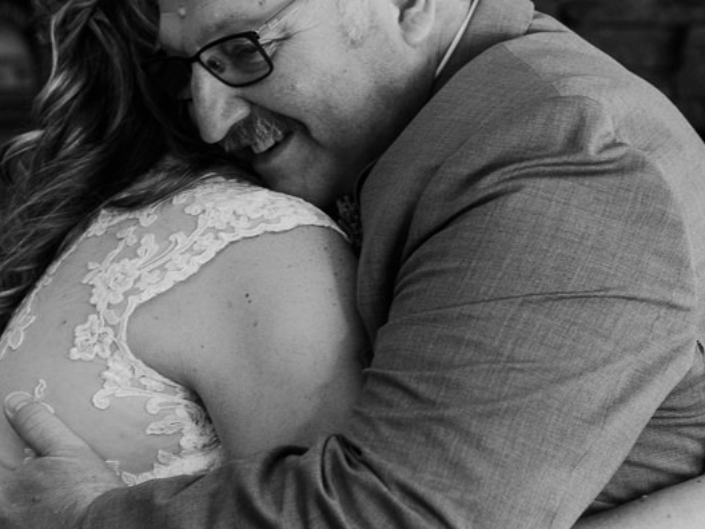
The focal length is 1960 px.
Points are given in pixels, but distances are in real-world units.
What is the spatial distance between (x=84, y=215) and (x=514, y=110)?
18.4 inches

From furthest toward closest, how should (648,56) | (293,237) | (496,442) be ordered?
(648,56)
(293,237)
(496,442)

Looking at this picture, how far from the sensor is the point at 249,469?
1286 millimetres

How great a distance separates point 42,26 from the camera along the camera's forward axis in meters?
1.74

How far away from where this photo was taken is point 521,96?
132cm

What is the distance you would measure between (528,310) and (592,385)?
0.20 feet

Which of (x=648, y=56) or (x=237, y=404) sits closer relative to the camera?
(x=237, y=404)

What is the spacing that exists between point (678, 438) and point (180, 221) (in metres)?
0.41

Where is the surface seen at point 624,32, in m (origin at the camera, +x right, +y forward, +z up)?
(0.48, 3.46, 0.41)

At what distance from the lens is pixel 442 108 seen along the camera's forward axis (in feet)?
4.45

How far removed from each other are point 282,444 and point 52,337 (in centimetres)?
22

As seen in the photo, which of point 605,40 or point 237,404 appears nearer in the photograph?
point 237,404

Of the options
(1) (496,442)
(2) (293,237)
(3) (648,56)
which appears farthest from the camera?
(3) (648,56)

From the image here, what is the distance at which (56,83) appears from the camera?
1.64m

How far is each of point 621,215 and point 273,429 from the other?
30cm

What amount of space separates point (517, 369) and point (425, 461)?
81 mm

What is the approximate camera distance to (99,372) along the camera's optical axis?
4.81 ft

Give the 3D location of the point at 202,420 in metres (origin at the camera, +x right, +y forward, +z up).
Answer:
(-0.11, 1.47, -0.12)

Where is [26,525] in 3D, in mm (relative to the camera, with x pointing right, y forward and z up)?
(-235, 1410, -188)

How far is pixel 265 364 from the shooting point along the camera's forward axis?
1.40 m

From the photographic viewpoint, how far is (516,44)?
1404 millimetres

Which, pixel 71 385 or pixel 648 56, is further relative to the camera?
pixel 648 56

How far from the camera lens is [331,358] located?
1388 mm
